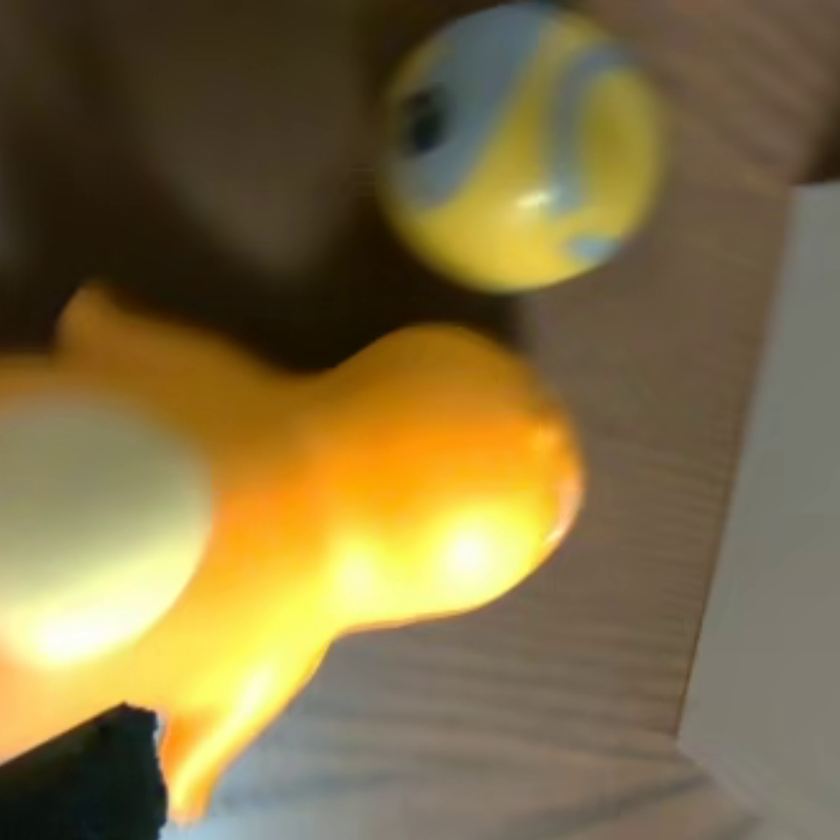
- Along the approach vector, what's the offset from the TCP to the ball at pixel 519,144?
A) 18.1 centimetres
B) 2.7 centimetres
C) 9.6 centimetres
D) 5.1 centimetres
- C)
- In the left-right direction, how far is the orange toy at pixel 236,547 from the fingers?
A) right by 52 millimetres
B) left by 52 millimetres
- B)
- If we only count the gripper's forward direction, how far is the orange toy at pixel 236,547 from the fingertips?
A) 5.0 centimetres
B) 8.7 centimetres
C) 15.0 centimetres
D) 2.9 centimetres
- A)
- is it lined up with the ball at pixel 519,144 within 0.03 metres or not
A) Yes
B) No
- B)
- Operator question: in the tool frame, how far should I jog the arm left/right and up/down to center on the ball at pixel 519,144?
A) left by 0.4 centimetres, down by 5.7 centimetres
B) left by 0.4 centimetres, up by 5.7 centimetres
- B)
